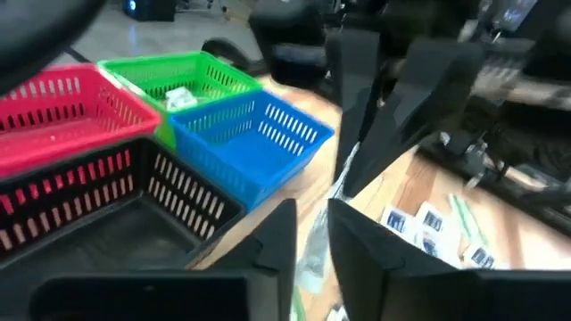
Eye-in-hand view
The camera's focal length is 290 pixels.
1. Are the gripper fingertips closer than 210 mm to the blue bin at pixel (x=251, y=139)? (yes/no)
No.
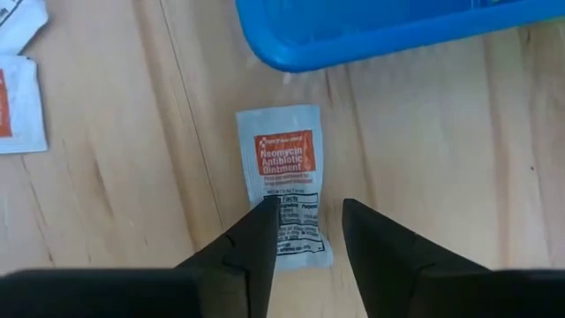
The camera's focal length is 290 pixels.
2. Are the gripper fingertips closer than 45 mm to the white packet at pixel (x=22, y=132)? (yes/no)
No.
